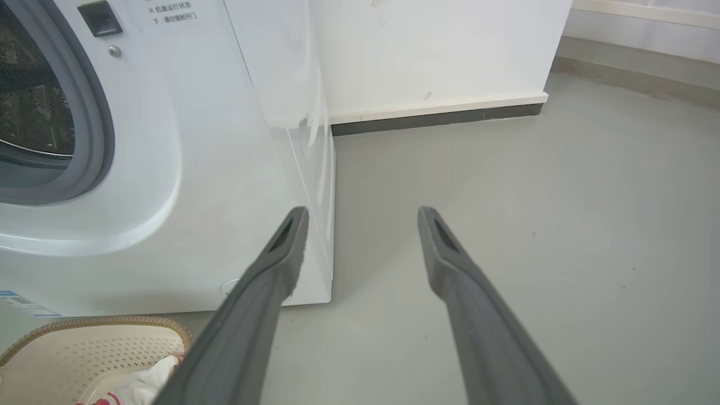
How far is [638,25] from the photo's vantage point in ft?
3.47

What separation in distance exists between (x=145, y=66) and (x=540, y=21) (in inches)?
35.54

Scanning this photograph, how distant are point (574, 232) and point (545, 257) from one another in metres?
0.10

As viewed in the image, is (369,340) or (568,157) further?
(568,157)

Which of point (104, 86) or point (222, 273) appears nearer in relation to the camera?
point (104, 86)

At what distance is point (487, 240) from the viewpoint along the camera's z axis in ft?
1.97

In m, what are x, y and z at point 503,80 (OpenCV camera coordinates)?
(0.438, -0.361, 0.834)

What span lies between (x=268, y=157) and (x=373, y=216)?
1.463 ft

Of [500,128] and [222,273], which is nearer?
[222,273]

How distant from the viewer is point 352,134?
965mm

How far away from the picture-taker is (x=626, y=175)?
689mm

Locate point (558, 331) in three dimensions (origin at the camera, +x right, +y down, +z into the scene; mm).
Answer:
(336, 223, 455)

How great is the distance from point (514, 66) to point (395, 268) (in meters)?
0.69

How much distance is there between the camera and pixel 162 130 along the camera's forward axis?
10.32 inches

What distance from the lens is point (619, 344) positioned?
1.398 feet

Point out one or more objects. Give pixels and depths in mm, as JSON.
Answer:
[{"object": "dark skirting", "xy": [439, 117], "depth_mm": 919}]

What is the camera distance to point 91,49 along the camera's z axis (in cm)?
21.0

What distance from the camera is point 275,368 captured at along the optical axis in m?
0.46
